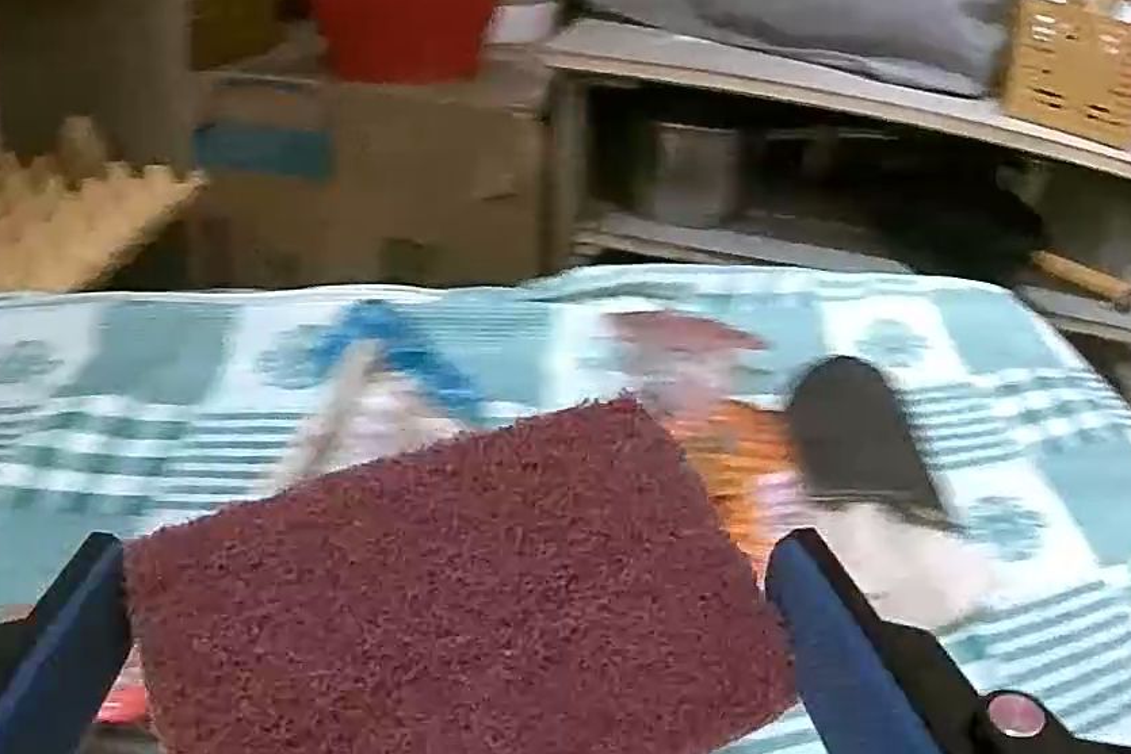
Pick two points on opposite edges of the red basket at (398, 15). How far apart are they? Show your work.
Real size ~ 17.6 cm
Edges: (313, 12), (492, 12)
Size in the image = 492 - 313 = 179 px
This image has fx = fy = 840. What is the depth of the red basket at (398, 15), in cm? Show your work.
Distance = focal length * real size / size in the image = 840 * 17.6 / 179 = 82.6 cm
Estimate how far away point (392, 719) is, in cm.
9.4
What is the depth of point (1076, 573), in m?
0.266
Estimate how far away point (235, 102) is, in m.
0.777
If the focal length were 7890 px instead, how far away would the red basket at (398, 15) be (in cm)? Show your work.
Distance = focal length * real size / size in the image = 7890 * 17.6 / 179 = 775.8 cm
